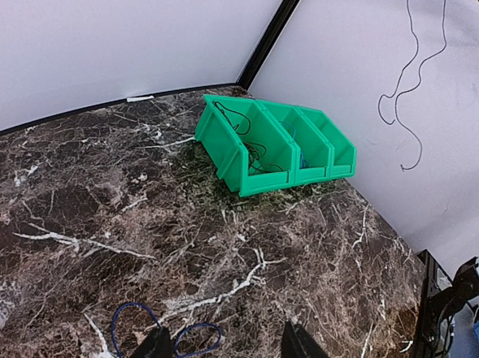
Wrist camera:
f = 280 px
Where along the depth axis is the green three-compartment bin at x=264, y=146, counting from the camera? Use m. Round it. 0.50m
How far does the green three-compartment bin at x=264, y=146 sit to either side of the jaws? Use m. Round it. right 0.07m
